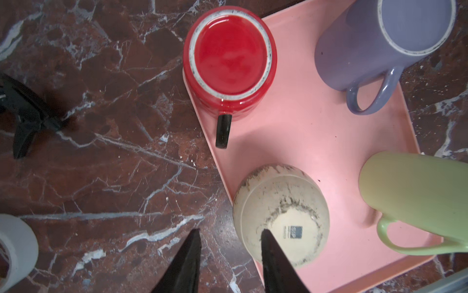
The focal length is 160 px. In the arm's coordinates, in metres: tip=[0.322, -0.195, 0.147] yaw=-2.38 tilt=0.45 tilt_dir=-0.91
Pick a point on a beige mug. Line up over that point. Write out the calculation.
Beige mug: at (281, 215)
Going straight down, the gripper lands at: (226, 185)
Gap right in the picture ≈ 0.046 m
Gap up in the picture ≈ -0.007 m
Picture right, in the arm's axes = (cos(yaw), sin(yaw)) = (cos(-2.38), sin(-2.38)) = (-0.724, -0.690)
Picture up, in the arm's axes = (-sin(yaw), cos(yaw)) = (0.690, -0.724)
Move = gap right · picture right + gap up · picture up = 0.046 · (-0.724, -0.690) + (-0.007) · (0.690, -0.724) = (-0.038, -0.027) m
Goal = tip + move = (0.322, -0.195) + (-0.038, -0.027) = (0.284, -0.222) m
Length of the move = √((-0.038)² + (-0.027)²) = 0.047 m
Lined up to begin with (within 0.02 m)? 0.047 ≥ 0.02, so no
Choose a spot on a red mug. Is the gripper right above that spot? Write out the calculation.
Red mug: at (230, 58)
Going straight down, the gripper lands at: (226, 185)
Gap right in the picture ≈ 0.002 m
Gap up in the picture ≈ 0.120 m
Picture right, in the arm's axes = (cos(yaw), sin(yaw)) = (cos(-2.38), sin(-2.38)) = (-0.724, -0.690)
Picture up, in the arm's axes = (-sin(yaw), cos(yaw)) = (0.690, -0.724)
Move = gap right · picture right + gap up · picture up = 0.002 · (-0.724, -0.690) + 0.120 · (0.690, -0.724) = (0.081, -0.088) m
Goal = tip + move = (0.322, -0.195) + (0.081, -0.088) = (0.403, -0.283) m
Length of the move = √(0.081² + (-0.088)²) = 0.120 m
Lined up (within 0.02 m)? 0.120 ≥ 0.02, so no
